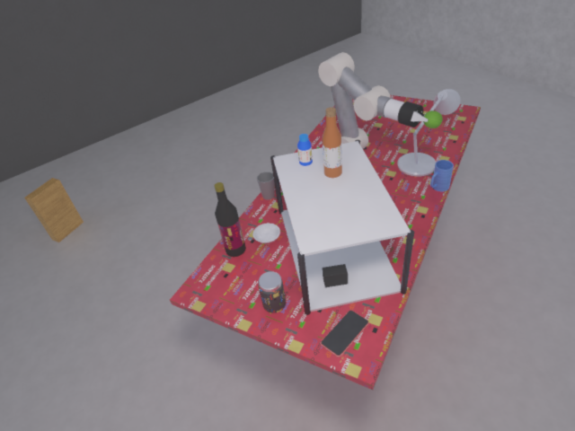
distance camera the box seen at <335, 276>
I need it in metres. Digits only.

1.36

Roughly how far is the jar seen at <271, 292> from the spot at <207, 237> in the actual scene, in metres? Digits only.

1.61

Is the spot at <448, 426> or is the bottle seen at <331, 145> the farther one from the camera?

spot at <448, 426>

